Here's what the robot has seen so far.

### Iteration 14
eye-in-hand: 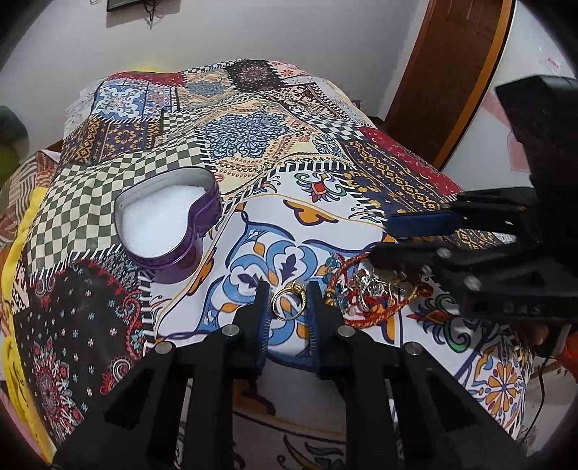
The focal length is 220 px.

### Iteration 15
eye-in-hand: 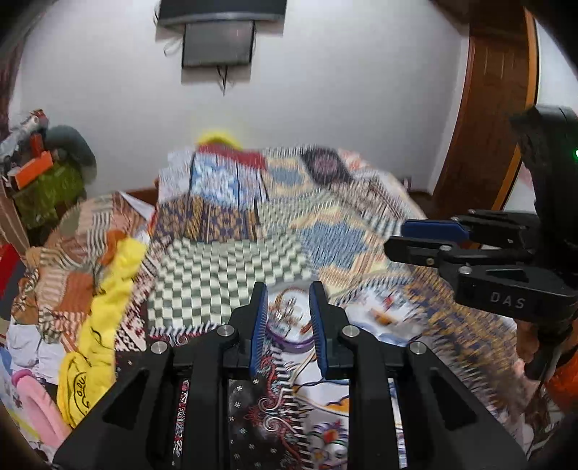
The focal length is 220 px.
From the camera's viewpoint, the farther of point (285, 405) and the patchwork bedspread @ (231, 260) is the patchwork bedspread @ (231, 260).
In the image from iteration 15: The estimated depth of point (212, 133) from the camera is 1.228 m.
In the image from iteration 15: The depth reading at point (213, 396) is 0.049 m.
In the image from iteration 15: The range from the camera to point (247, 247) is 0.418 m.
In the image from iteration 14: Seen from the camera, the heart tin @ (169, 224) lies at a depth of 0.151 m.
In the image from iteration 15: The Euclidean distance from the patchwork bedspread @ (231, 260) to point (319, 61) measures 1.362 m.
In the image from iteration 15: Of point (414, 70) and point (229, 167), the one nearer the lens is point (229, 167).
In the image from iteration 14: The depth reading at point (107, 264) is 0.150 m.
